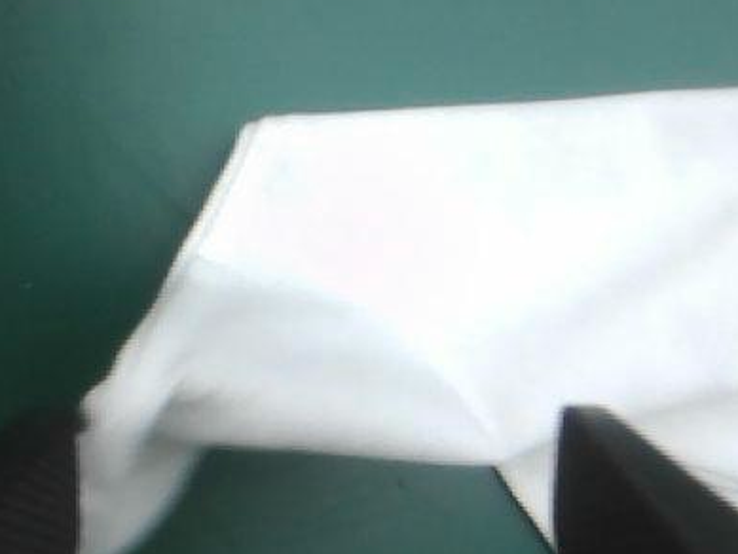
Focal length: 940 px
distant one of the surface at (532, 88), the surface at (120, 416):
the surface at (532, 88)
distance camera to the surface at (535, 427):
229 mm
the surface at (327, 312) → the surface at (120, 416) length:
51 mm
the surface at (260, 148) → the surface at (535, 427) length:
94 mm
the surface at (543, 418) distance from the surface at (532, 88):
82 mm
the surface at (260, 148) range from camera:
221 mm
